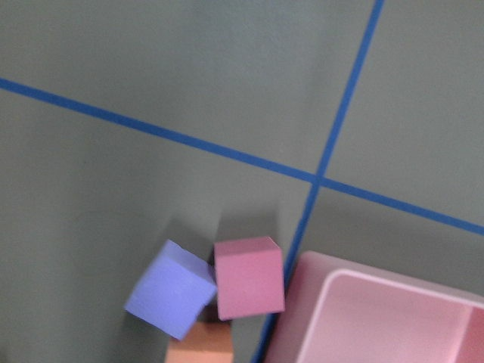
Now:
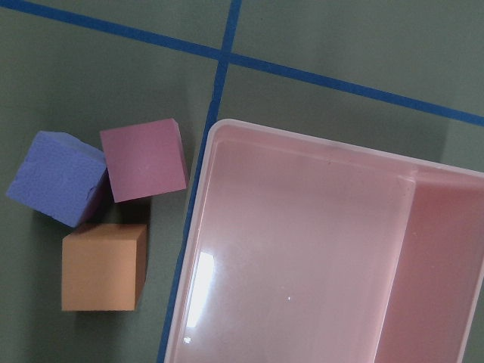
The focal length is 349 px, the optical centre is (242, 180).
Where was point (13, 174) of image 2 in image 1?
[116, 272]
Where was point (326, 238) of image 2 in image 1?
[390, 352]
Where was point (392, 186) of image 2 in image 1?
[454, 308]
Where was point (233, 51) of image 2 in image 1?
[325, 175]
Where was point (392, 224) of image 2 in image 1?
[450, 343]
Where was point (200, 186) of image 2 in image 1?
[312, 328]
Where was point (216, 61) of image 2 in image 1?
[309, 184]
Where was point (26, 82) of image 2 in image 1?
[140, 191]
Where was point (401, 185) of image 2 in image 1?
[462, 308]
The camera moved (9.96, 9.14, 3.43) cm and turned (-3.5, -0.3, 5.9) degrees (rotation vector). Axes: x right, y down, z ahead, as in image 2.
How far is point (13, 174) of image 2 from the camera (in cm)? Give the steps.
Match in image 1: (116, 272)
Lens distortion: small
With the camera's turn undone = (116, 272) rotated by (3.5, 0.3, -5.9) degrees = (129, 262)
Parallax in x = 129 - 13 = 116 px
Pixels from centre = 129 - 242 = -113 px
Depth = (focal length · move right - pixels from centre · move ahead) / parallax = (349 · 9.96 - (-113) · 3.43) / 116 = (3476.04 - (-387.59)) / 116 = 3863.63 / 116 = 33.3 cm
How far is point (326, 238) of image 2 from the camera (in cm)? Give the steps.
Match in image 1: (390, 352)
Lens distortion: small
With the camera's turn undone = (390, 352) rotated by (3.5, 0.3, -5.9) degrees = (404, 311)
Parallax in x = 404 - 326 = 78 px
Pixels from centre = 404 - 242 = 162 px
Depth = (focal length · move right - pixels from centre · move ahead) / parallax = (349 · 9.96 - 162 · 3.43) / 78 = (3476.04 - 555.66) / 78 = 2920.38 / 78 = 37.4 cm
